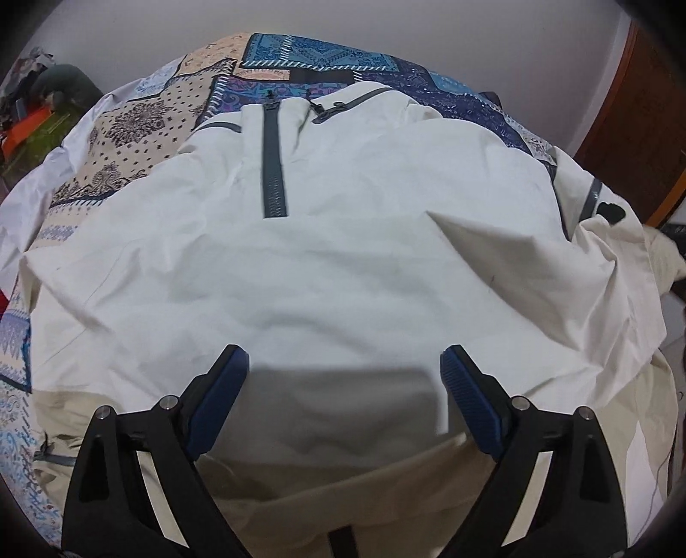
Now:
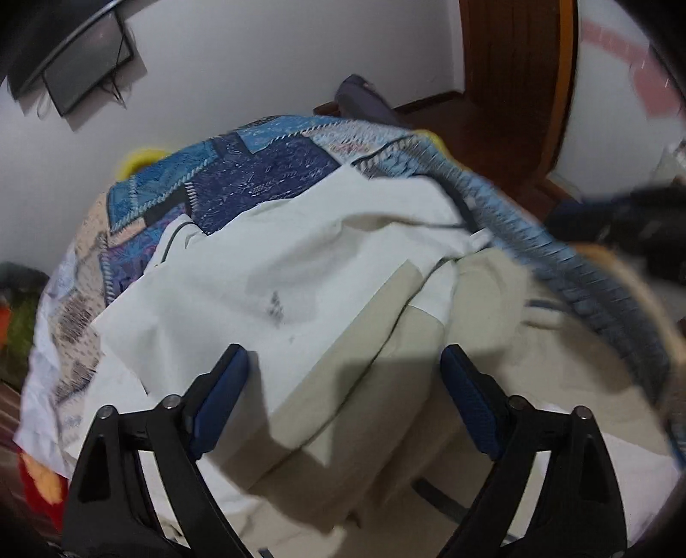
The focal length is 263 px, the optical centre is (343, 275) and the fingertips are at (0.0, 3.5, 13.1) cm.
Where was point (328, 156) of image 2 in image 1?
[521, 140]
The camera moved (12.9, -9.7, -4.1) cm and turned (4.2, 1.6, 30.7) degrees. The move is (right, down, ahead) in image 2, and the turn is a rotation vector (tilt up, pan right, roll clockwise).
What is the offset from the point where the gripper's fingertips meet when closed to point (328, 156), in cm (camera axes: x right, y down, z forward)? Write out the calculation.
Match in image 1: (521, 140)
Lens distortion: too large to triangulate
Depth by eye: about 31.8 cm
Right of the camera: about -1.9 cm
Down from the camera: about -15.6 cm
Offset = (right, down, depth) - fingertips = (-1.9, -15.6, 31.8) - (0.0, 3.5, 13.1) = (-1.9, -19.1, 18.7) cm
Between the fingers? no
